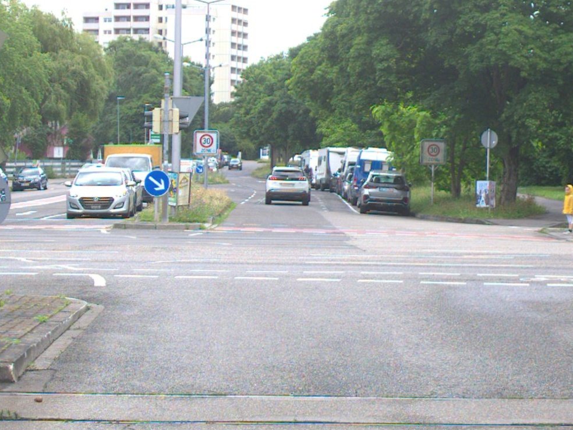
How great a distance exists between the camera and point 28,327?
16.4m

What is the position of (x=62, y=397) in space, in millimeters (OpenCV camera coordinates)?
(-1490, 1207, 13249)

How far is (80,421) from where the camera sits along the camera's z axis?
11753 millimetres

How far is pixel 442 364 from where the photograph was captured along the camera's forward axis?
15.0 meters

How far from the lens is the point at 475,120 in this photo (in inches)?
2846

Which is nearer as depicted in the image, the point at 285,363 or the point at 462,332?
the point at 285,363

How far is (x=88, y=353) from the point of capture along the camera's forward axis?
15263 mm

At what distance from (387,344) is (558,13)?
51766 millimetres

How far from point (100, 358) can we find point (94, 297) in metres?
5.22

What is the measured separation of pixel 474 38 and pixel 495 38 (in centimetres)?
70

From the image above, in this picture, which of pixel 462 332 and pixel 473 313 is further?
pixel 473 313

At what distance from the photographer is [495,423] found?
39.8 feet

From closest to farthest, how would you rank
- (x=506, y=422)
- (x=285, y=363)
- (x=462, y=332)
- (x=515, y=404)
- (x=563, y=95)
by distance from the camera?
(x=506, y=422) → (x=515, y=404) → (x=285, y=363) → (x=462, y=332) → (x=563, y=95)

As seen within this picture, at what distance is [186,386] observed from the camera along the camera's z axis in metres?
13.7

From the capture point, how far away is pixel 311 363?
1478 cm

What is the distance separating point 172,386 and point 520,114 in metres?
53.1

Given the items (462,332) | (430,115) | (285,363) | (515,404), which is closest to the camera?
(515,404)

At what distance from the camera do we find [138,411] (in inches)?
491

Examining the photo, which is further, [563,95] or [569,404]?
[563,95]

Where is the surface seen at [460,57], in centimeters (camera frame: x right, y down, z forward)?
(611, -547, 6992)

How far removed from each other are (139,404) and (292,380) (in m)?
1.60

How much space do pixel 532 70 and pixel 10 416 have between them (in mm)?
59151

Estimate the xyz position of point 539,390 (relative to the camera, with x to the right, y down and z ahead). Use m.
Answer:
(1.74, 1.20, 13.77)
